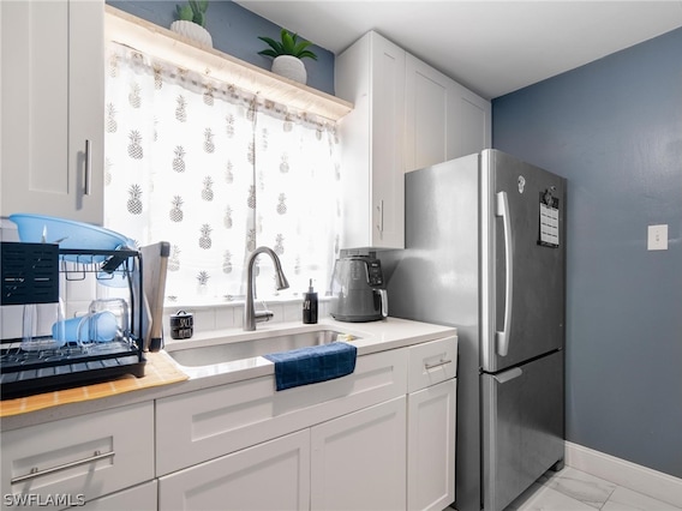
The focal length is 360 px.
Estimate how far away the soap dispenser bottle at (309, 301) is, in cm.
178.5
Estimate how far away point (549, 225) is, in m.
2.00
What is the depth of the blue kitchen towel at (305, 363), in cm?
115.1
